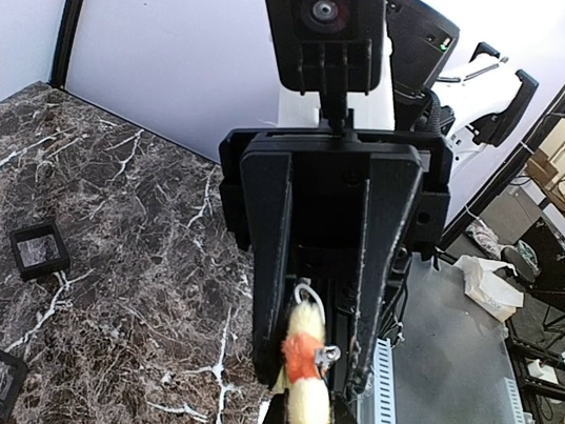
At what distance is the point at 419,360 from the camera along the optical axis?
1.850 feet

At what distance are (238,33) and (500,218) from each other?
12.343 ft

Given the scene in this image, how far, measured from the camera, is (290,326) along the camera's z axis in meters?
0.108

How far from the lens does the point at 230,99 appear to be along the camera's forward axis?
70.6 cm

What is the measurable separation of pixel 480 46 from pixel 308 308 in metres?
0.421

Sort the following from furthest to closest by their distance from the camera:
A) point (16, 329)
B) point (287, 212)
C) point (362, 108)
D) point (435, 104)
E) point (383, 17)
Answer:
point (16, 329) > point (435, 104) > point (362, 108) > point (287, 212) > point (383, 17)

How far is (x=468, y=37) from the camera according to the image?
560 mm

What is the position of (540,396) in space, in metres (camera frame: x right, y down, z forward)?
(0.611, 0.435, 0.625)

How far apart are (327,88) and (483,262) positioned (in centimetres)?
82.5

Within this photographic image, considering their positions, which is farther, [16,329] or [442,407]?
[442,407]

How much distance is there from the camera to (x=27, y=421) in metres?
0.259

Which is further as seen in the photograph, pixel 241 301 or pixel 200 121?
pixel 200 121

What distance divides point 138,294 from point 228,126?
423mm

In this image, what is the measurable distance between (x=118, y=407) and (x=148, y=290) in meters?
0.166

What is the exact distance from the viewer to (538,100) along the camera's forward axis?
593mm

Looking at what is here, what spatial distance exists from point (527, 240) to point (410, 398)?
3338mm

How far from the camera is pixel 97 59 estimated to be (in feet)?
2.265

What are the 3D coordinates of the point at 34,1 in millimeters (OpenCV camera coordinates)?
(-481, -407, 500)

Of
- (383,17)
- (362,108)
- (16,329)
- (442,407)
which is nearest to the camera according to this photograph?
(383,17)

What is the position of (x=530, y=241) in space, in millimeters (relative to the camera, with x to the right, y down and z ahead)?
(2435, 277, 2957)

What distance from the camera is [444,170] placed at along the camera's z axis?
143mm

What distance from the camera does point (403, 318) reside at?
0.627 m

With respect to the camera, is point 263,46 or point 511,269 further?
point 511,269
